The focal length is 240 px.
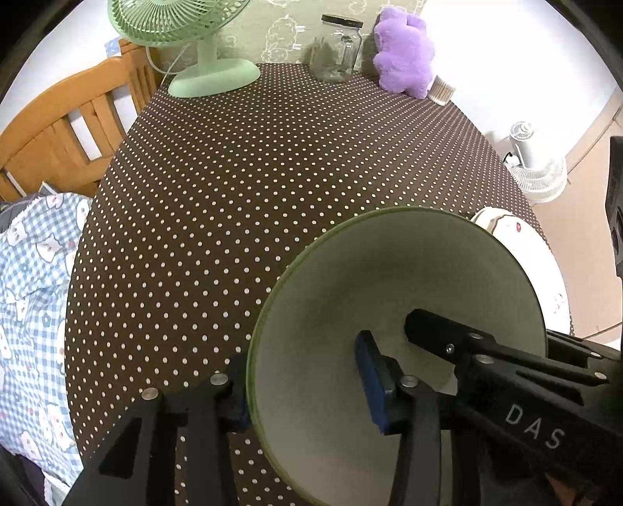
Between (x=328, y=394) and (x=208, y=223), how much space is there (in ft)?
0.542

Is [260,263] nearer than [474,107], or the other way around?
[260,263]

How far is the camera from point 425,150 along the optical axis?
0.947ft

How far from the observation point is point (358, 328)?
0.107 meters

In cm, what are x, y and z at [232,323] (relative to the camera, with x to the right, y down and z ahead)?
(-5.8, 3.8, 16.0)

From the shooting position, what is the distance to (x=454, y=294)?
3.97 inches

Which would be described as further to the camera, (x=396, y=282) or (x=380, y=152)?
(x=380, y=152)

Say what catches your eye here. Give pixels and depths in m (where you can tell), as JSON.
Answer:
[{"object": "dotted brown table", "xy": [272, 175], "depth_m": 0.219}, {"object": "green fan", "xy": [187, 35]}, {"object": "purple plush toy", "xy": [405, 58]}, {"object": "glass jar", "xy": [338, 51]}, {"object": "white fan", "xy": [534, 171]}, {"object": "cotton swab box", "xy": [440, 91], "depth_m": 0.371}]

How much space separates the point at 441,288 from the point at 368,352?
0.048m

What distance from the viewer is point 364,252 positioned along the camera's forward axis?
0.094 m

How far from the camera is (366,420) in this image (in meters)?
0.091

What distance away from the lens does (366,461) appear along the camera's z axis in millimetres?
74

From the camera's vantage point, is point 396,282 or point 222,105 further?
point 222,105

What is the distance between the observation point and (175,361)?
0.141m

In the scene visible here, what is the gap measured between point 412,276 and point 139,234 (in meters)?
0.216

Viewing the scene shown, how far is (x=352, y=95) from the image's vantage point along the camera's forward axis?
0.326 metres

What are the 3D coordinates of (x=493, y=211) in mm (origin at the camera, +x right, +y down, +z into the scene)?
(194, -63, 200)

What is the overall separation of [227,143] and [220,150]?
0.015 metres
